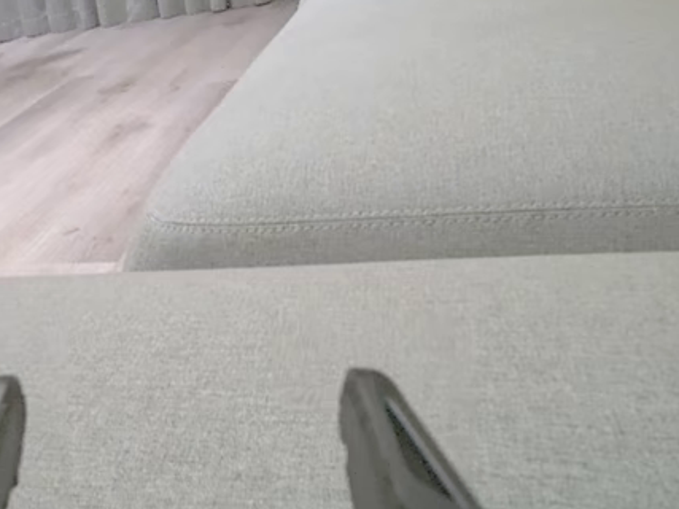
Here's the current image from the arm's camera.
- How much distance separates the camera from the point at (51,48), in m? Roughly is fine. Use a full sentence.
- The estimated depth of the point at (51,48) from the camera is 3.3 metres.
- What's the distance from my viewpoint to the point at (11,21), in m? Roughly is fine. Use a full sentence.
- In this image, the depth of the point at (11,21) is roughly 3.7 metres.
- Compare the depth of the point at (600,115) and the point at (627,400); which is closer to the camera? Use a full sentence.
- Of the point at (600,115) and the point at (627,400), the lower depth value goes to the point at (627,400).
